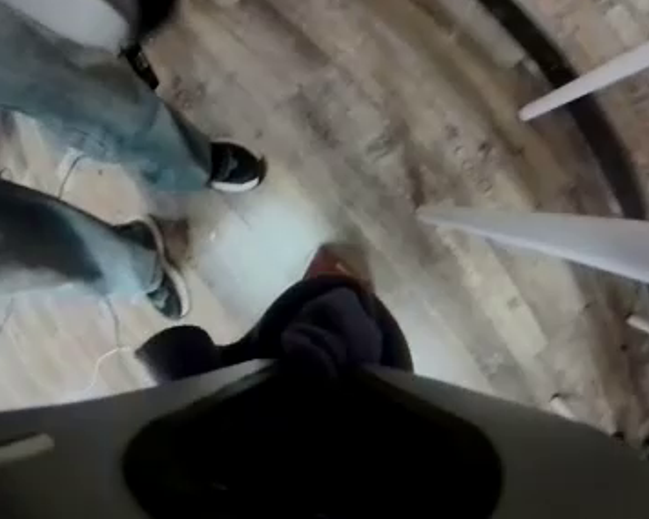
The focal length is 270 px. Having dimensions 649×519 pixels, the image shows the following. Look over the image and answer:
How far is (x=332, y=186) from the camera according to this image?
1.948ft

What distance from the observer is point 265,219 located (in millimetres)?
622

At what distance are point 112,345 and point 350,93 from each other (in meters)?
1.03

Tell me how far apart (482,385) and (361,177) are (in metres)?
0.63

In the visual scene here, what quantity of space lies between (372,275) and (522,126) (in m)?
0.51

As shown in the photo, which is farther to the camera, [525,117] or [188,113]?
[188,113]

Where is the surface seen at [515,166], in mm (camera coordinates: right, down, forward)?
(448, -207, 546)

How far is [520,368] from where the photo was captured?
0.65 metres

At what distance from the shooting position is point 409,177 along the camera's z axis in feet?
1.89

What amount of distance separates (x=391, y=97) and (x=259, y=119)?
1.003ft

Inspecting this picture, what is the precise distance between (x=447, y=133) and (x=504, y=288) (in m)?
0.39

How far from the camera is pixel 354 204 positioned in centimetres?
59.8

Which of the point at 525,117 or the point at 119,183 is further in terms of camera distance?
the point at 119,183

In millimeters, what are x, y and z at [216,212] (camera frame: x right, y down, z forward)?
(-262, -111, 629)

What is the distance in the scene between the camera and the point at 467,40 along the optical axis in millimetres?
490

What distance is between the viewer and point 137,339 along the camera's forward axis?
740 mm

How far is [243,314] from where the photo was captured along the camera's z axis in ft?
2.21

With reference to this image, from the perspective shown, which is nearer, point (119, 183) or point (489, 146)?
point (489, 146)

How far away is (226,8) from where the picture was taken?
517 mm

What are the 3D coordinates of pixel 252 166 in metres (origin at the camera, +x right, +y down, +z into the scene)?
(-0.158, -0.202, 0.567)

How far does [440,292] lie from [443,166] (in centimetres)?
28.9
